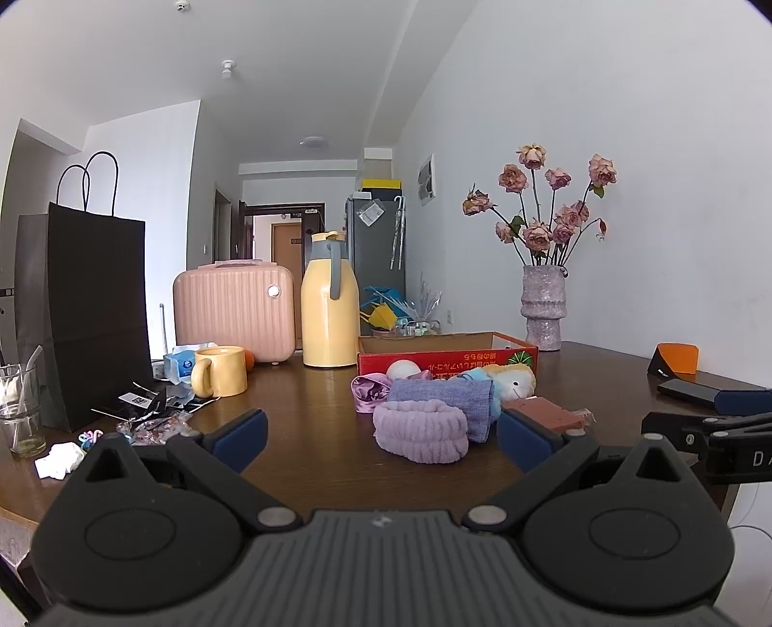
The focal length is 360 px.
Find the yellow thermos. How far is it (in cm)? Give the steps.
Pixel: (329, 314)
Endpoints: (300, 300), (358, 298)
Apparent span = √((358 - 300)² + (300 - 298)²) = 58 px
Real span ≈ 13.6 cm
Distance from the camera = focal length × real span / apparent span = 360 × 13.6 / 58 = 84.4 cm
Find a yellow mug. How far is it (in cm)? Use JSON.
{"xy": [220, 372], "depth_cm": 57.5}
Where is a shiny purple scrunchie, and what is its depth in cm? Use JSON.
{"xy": [369, 391], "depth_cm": 51.8}
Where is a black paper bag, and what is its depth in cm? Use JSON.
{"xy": [94, 314], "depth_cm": 42.6}
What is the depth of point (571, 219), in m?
0.813
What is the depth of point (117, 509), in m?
0.047
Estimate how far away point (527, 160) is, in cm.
80.4
